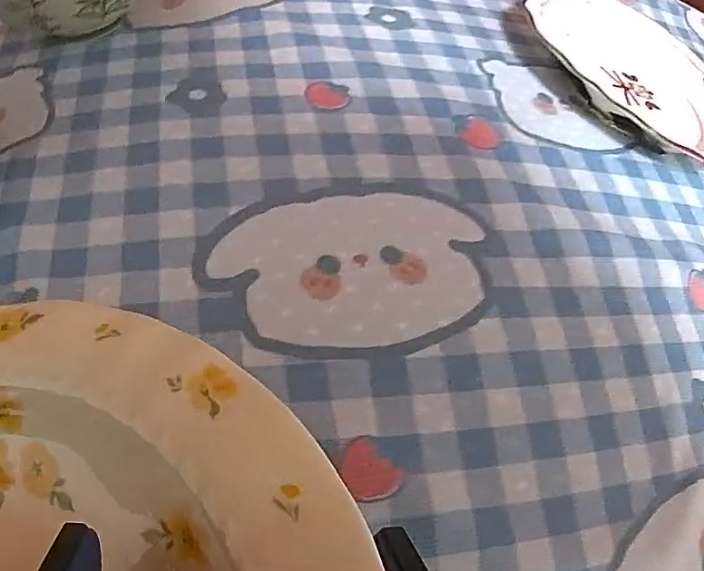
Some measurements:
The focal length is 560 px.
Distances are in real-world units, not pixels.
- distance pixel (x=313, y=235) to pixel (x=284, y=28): 15.1 cm
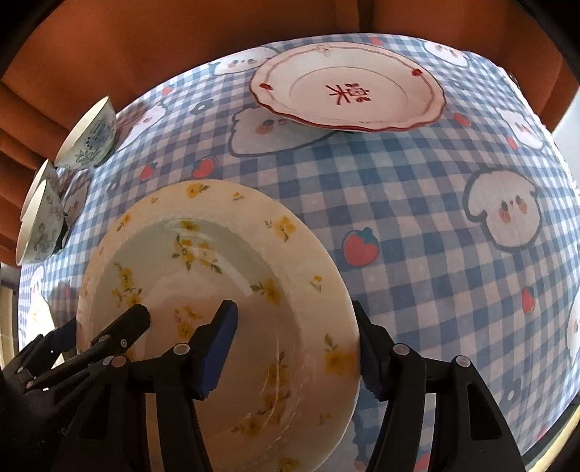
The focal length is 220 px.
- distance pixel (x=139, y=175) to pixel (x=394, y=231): 24.3 cm
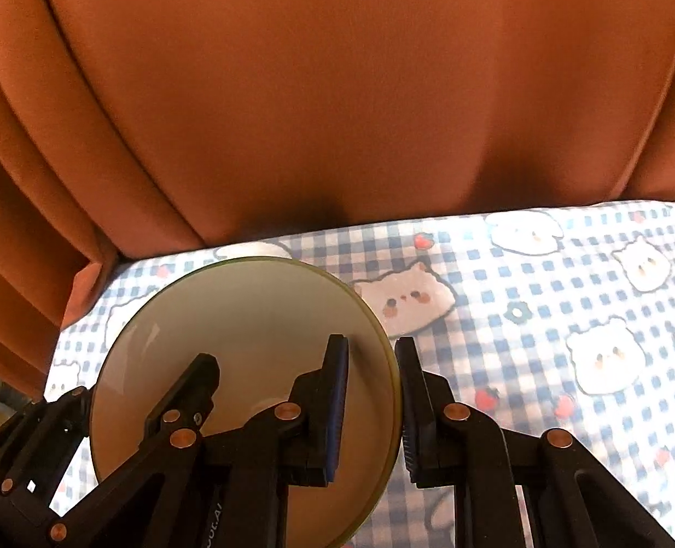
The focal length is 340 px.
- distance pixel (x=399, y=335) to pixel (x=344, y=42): 26.3 cm
